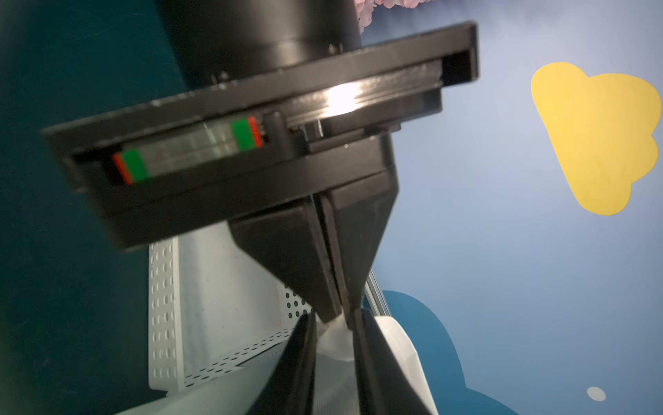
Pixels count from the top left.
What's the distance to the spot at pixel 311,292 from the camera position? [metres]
Roughly 0.083 meters

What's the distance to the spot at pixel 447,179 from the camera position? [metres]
Roughly 0.506 meters

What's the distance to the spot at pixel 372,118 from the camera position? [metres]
Roughly 0.071 meters

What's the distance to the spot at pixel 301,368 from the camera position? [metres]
Roughly 0.070 meters

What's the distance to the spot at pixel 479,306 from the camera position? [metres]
Roughly 0.486 meters

